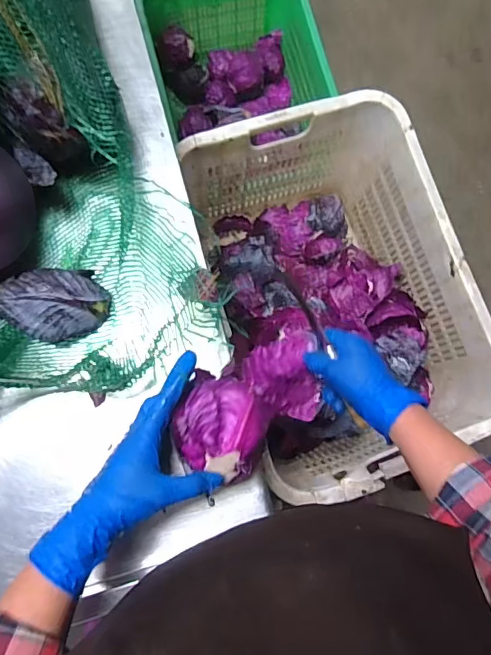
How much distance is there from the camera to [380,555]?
0.271 meters

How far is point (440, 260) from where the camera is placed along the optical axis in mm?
808

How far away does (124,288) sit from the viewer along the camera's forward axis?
0.520m

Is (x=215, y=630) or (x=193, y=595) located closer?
(x=215, y=630)

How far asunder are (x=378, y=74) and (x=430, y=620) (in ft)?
5.217

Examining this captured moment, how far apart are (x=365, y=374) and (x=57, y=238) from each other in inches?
14.70

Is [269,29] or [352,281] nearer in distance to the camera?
[352,281]

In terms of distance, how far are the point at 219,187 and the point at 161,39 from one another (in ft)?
2.010

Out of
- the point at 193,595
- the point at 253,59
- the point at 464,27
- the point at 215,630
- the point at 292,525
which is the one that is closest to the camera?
the point at 215,630

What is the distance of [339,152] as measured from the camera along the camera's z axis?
99.1 cm

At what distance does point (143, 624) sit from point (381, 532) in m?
0.150

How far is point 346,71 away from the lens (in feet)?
4.793

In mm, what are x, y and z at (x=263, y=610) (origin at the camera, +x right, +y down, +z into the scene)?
(9, 144, 242)

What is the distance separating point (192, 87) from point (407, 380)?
1.040 metres

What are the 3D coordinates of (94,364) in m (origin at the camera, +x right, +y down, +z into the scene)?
(-0.155, 0.038, 0.484)

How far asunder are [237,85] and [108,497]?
124.8 cm

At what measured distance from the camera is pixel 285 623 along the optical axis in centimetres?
23.2

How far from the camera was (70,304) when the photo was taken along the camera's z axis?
48.9 centimetres

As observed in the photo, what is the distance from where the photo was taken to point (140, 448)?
414mm

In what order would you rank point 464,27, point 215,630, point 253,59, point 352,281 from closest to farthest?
point 215,630 < point 352,281 < point 253,59 < point 464,27

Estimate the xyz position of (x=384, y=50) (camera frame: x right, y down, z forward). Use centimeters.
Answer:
(42.9, -85.5, 146.7)

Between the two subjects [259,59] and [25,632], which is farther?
[259,59]

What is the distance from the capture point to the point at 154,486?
40.4cm
